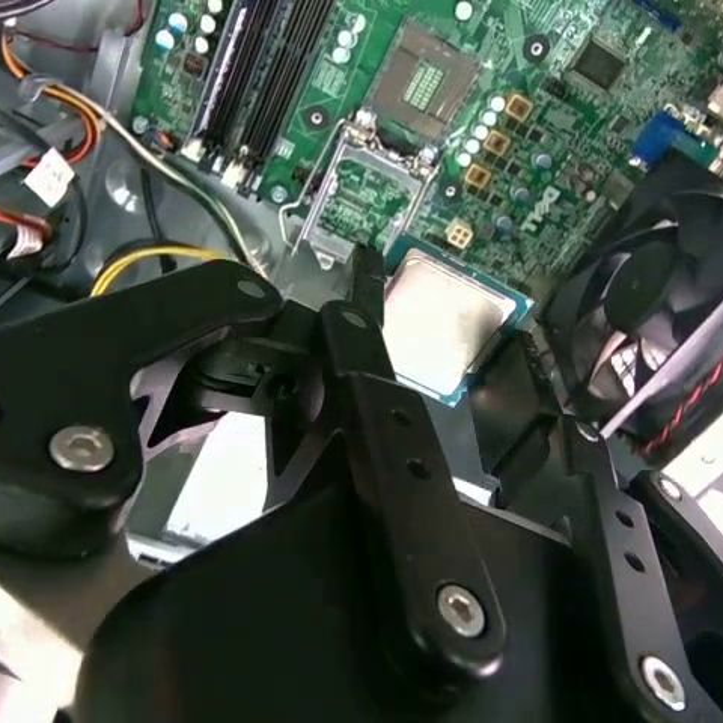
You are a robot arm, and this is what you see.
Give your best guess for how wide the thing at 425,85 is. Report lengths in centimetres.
Around 3.9cm.
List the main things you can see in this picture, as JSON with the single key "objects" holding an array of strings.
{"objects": ["black gripper", "processor chip", "green circuit board", "processor socket", "memory slots", "black fan", "coloured wires", "blue connector"]}
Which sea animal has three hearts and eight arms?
An octopus has three hearts and eight arms.
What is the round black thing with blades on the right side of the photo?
It is a cooling fan.
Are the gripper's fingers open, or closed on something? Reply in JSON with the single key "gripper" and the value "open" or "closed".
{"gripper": "closed"}
